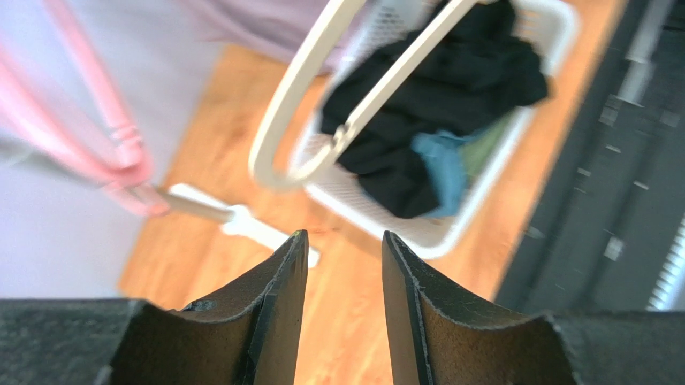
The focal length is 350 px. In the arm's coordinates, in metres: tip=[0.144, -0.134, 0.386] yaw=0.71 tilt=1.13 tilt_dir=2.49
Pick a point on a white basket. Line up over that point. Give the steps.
White basket: pixel (548, 20)
Going straight down, the gripper lands at: (457, 260)
Error right in the picture ≈ 0.135 m
Error up in the picture ≈ 0.284 m
Picture right, in the arm's axes = (cos(yaw), sin(yaw)) = (cos(0.71), sin(0.71)) = (0.758, 0.652)
Picture up, in the arm's axes = (-sin(yaw), cos(yaw)) = (-0.652, 0.758)
Move = error right × picture right + error up × picture up = 0.135 × (0.758, 0.652) + 0.284 × (-0.652, 0.758) = (-0.083, 0.303) m
New position = tip + move = (0.144, -0.134) + (-0.083, 0.303) = (0.061, 0.169) m
Distance to move = √((-0.083)² + 0.303²) = 0.314 m
Lined up before the move (within 0.02 m)? 0.314 ≥ 0.02, so no
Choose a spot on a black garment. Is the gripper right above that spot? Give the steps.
Black garment: pixel (477, 78)
Going straight down, the gripper lands at: (457, 260)
Error right in the picture ≈ 0.051 m
Error up in the picture ≈ 0.192 m
Picture right, in the arm's axes = (cos(yaw), sin(yaw)) = (cos(0.71), sin(0.71)) = (0.758, 0.652)
Picture up, in the arm's axes = (-sin(yaw), cos(yaw)) = (-0.652, 0.758)
Move = error right × picture right + error up × picture up = 0.051 × (0.758, 0.652) + 0.192 × (-0.652, 0.758) = (-0.087, 0.179) m
New position = tip + move = (0.144, -0.134) + (-0.087, 0.179) = (0.057, 0.045) m
Distance to move = √((-0.087)² + 0.179²) = 0.199 m
Lined up (within 0.02 m)? 0.199 ≥ 0.02, so no
